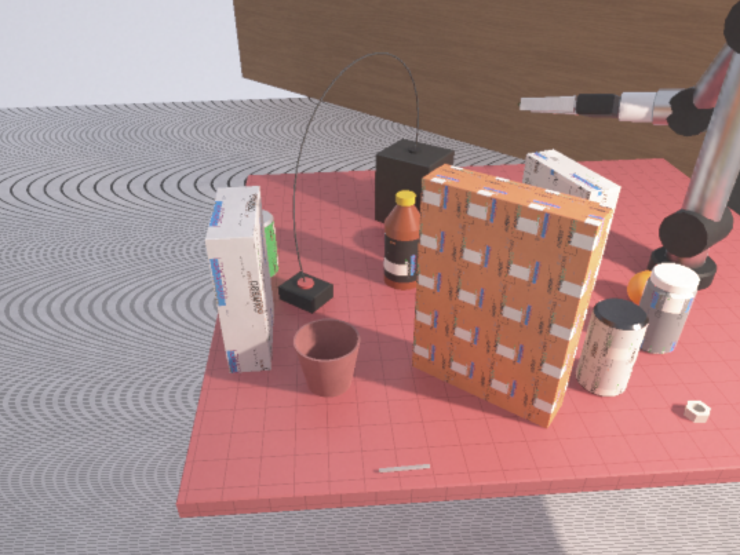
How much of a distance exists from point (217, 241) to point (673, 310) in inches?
24.45

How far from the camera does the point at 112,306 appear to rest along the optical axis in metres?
2.475

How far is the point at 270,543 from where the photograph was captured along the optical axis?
156.2 centimetres

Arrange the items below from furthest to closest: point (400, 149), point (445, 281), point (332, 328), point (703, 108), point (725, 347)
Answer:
point (400, 149) > point (703, 108) > point (725, 347) > point (332, 328) > point (445, 281)

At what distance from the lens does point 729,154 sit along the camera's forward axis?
87.7 centimetres

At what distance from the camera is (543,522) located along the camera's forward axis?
162.3 centimetres

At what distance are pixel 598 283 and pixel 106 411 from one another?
168.2 cm

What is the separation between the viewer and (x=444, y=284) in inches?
28.55

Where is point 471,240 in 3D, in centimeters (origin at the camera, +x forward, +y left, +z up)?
(67.0, -11.8, 4.3)

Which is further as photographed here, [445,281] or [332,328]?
[332,328]

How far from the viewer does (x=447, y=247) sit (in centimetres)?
69.6

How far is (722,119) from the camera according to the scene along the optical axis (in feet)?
2.827

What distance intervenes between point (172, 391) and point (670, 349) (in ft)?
5.525

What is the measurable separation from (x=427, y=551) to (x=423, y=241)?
3.766 feet

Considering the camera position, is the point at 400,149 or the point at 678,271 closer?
the point at 678,271

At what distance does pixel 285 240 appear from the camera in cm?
113.9

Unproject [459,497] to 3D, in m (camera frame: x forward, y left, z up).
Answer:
(0.679, -0.105, -0.260)
